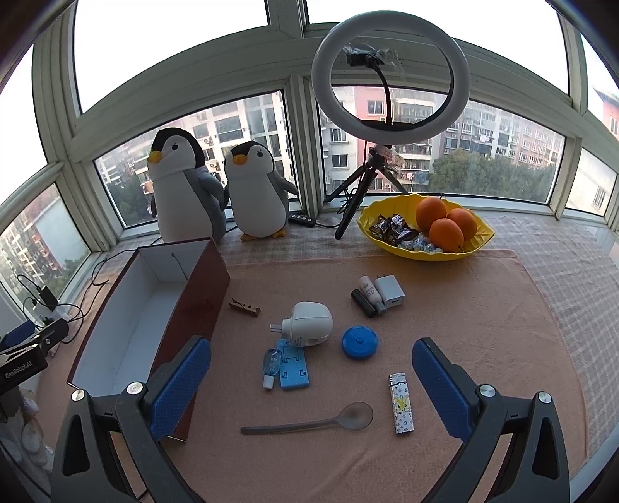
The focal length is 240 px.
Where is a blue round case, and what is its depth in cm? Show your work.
Position in the image: (360, 341)
Edge pixels: (341, 343), (378, 343)
Apparent size = 378 - 341 = 37 px
Physical size ~ 5.0 cm
Distance from the camera = focal length * physical size / apparent size = 240 * 5.0 / 37 = 32.4 cm
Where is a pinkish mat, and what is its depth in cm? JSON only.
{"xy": [484, 348], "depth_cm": 27.8}
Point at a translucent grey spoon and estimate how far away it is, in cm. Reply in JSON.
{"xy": [310, 422], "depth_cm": 24.8}
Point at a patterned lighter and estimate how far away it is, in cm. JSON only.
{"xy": [400, 404], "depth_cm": 24.1}
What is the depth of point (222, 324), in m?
0.370
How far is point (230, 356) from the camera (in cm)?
32.7
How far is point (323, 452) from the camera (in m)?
0.219
